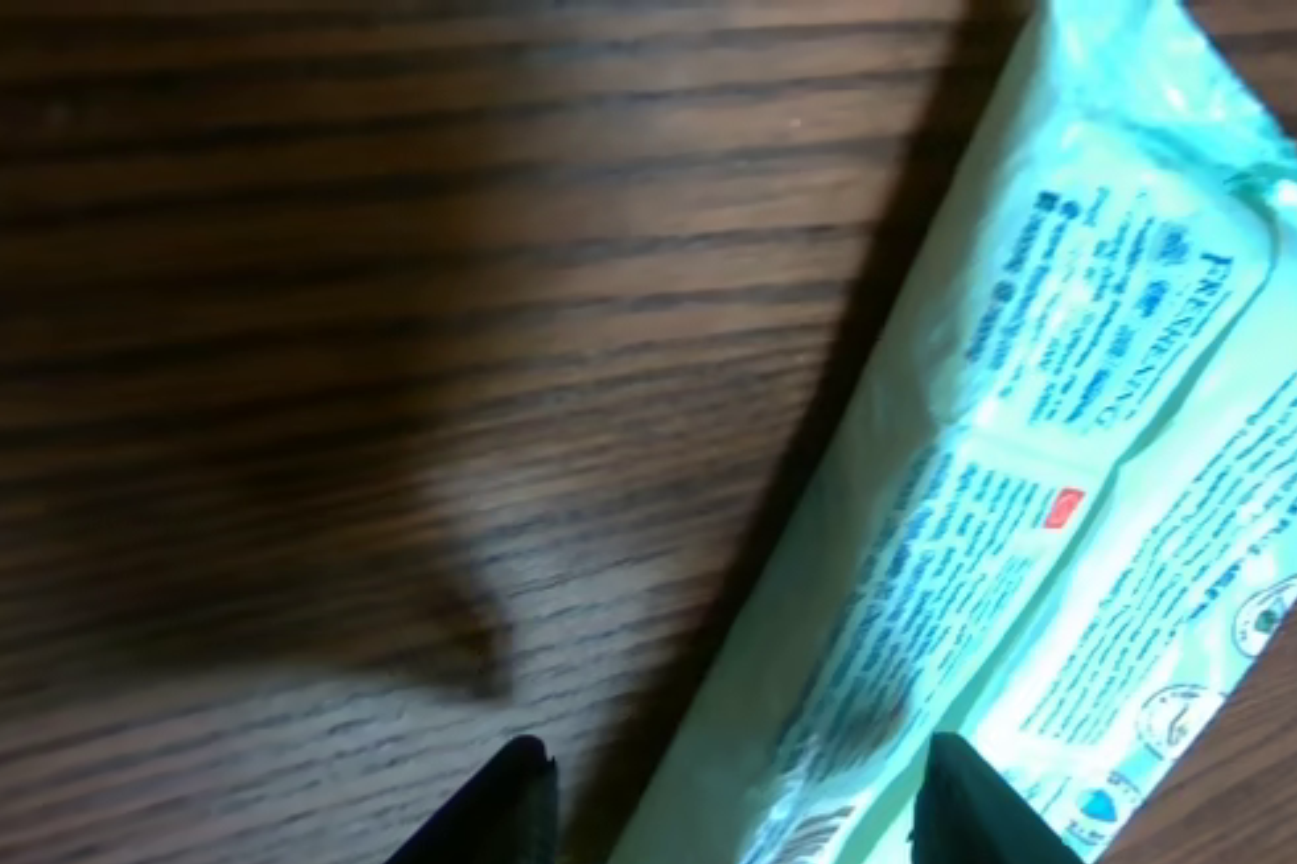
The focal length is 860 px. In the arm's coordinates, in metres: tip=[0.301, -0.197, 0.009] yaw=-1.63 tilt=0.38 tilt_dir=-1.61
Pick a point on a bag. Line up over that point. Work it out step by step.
Bag: pixel (1155, 360)
Where the gripper would land: (701, 747)
Offset right in the picture: about 0.045 m
Offset up in the picture: about 0.045 m
Picture right, in the arm's axes = (cos(yaw), sin(yaw)) = (cos(-1.63), sin(-1.63)) = (-0.059, -0.998)
Picture up, in the arm's axes = (-sin(yaw), cos(yaw)) = (0.998, -0.059)
Move = offset right * picture right + offset up * picture up = 0.045 * (-0.059, -0.998) + 0.045 * (0.998, -0.059) = (0.042, -0.048) m
Target = tip + move = (0.301, -0.197) + (0.042, -0.048) = (0.343, -0.245) m
Distance to move = sqrt(0.042^2 + (-0.048)^2) = 0.064 m
Lined up before the move (within 0.02 m)? 0.064 >= 0.02, so no
